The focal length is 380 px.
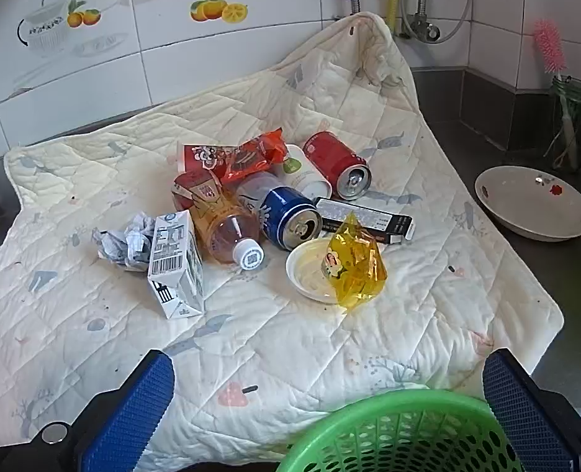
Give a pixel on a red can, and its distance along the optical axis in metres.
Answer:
(337,165), 0.500 metres

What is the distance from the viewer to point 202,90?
624 millimetres

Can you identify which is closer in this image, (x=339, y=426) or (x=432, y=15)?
(x=339, y=426)

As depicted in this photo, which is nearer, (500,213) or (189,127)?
(500,213)

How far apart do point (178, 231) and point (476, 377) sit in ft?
1.124

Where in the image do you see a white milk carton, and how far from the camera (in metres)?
(175, 266), 0.356 metres

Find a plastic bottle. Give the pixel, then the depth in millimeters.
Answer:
[227,227], 419 millimeters

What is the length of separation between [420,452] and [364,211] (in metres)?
0.304

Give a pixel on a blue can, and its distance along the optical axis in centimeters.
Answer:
(292, 218), 41.7 centimeters

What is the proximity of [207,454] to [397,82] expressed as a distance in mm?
590

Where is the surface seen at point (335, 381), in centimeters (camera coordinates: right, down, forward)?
(3.8, 12.8, 31.7)

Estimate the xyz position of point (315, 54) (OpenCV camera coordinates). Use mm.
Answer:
(34, -289, 559)

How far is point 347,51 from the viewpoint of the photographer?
52.5 cm

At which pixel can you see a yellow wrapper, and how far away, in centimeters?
(354, 267), 35.6 centimeters

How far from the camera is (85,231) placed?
54.4 centimetres

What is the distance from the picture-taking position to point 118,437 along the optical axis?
7.9 cm

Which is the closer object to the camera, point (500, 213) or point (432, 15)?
point (500, 213)

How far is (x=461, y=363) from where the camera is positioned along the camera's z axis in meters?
0.323

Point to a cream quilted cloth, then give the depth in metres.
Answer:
(388, 320), 0.351 metres

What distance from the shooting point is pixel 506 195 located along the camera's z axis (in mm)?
501

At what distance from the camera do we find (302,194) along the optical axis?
0.483 m

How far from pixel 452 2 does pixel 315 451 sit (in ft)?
2.597

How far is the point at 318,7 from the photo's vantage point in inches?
23.68
